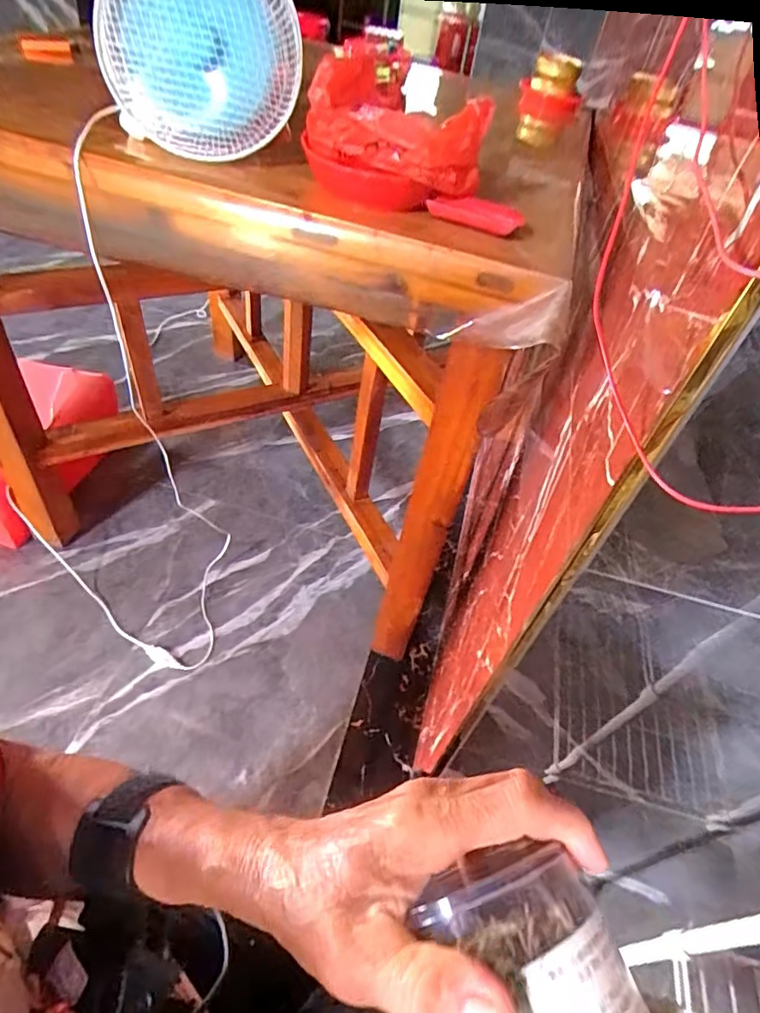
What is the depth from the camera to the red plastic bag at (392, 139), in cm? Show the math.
Edges: (303, 128), (489, 127)
Physical size across the view ≈ 21.0 cm
Size in the image = √((489 - 303)² + (128 - 127)²) = 186 px
Focal length ≈ 550 px
Distance = focal length · physical size / size in the image = 550 · 21.0 / 186 = 62.1 cm
